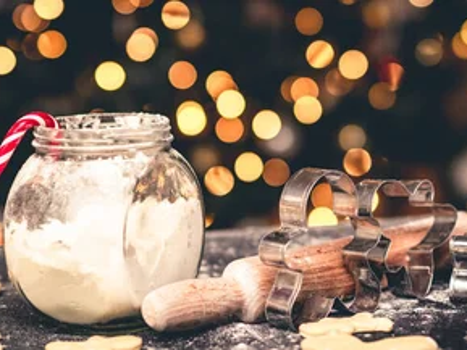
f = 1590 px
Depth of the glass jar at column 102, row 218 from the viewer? about 1071 millimeters
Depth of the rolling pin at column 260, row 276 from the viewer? about 1128 millimeters
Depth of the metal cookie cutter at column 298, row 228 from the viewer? about 1110 millimeters
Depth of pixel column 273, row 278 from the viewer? about 1137 millimeters
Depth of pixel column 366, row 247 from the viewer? about 1149 millimeters
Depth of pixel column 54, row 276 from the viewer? about 1077 millimeters
